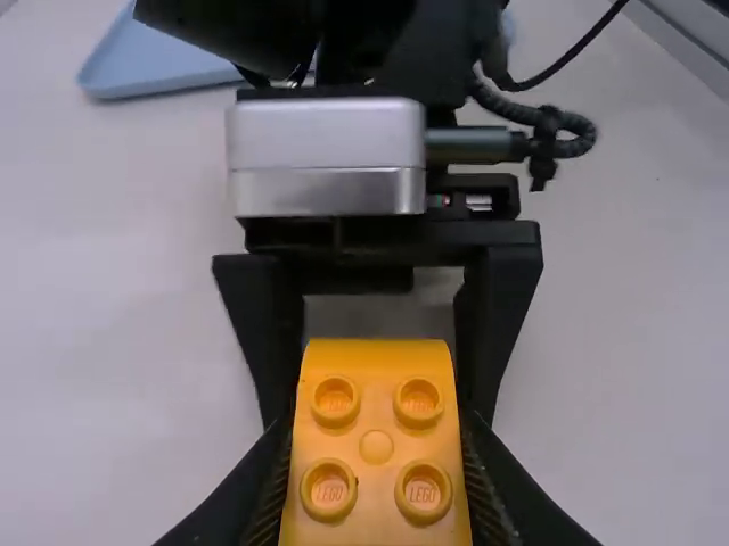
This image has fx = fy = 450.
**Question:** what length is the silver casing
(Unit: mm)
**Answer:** 41 mm

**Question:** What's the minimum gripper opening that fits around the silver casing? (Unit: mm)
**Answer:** 23 mm

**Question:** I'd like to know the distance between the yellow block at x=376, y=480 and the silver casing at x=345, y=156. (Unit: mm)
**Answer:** 62 mm

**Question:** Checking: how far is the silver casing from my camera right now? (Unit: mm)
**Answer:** 91 mm

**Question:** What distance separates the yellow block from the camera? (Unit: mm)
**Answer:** 79 mm

